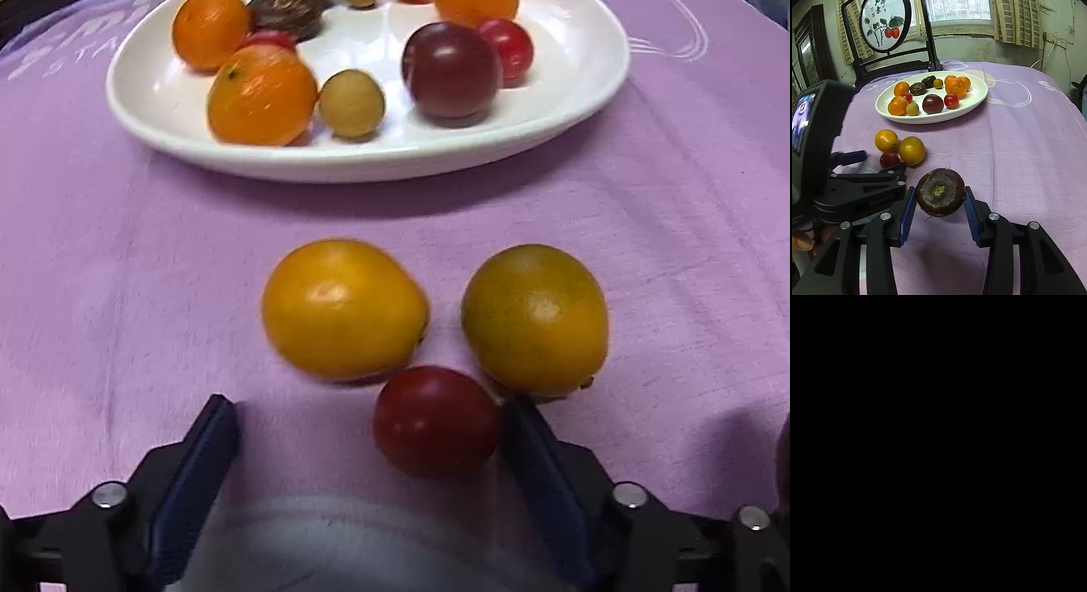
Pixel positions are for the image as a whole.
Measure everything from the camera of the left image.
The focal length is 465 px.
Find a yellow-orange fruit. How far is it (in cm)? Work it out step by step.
Position in the image: (343, 309)
Opposite edges: (280, 262), (406, 365)
Size in the image = √((406 - 280)² + (365 - 262)²) = 163 px
True size ≈ 4.0 cm
Depth = focal length · true size / size in the image = 465 · 4.0 / 163 = 11.4 cm
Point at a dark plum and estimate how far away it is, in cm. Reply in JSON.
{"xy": [452, 69], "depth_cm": 15.3}
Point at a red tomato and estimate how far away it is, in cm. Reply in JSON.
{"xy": [435, 420], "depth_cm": 10.0}
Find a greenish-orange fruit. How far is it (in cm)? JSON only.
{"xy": [534, 319], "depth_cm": 10.1}
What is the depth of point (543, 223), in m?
0.154
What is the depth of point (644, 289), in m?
0.136
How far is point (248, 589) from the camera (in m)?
0.098
